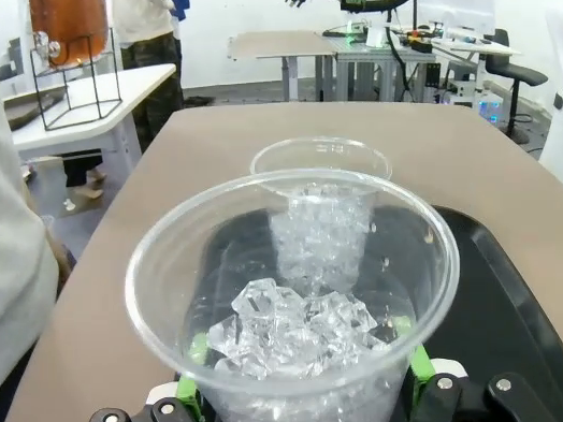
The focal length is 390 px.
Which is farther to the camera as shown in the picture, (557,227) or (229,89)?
(229,89)

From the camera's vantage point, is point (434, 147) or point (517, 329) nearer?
point (517, 329)

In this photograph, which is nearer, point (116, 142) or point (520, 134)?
point (116, 142)

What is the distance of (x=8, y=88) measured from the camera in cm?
277.6

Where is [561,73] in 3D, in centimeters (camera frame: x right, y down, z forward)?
(50.2, -25.2, 54.3)

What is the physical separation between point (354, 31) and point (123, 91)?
82.14 inches

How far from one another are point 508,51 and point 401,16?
1101mm

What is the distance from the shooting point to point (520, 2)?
2718mm

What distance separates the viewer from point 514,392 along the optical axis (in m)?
0.085

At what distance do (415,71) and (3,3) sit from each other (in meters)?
3.817

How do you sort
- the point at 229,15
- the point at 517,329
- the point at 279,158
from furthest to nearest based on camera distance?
the point at 229,15, the point at 279,158, the point at 517,329

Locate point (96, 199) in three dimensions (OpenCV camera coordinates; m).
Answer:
(-1.135, -0.074, 2.205)

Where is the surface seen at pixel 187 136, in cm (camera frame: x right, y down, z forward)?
(-14.9, -11.7, 59.8)

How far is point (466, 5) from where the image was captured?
177.5 cm

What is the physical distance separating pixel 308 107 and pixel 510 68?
2.662 metres

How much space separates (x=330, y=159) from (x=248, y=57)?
5.283 feet

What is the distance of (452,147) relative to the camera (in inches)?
21.11

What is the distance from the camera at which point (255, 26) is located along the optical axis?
3.381 meters

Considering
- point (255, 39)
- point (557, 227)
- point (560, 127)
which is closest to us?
point (557, 227)

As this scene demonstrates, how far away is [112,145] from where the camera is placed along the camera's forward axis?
0.912 m

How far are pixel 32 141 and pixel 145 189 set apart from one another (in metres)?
0.390

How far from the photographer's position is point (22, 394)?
219 mm

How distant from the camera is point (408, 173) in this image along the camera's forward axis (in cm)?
46.8
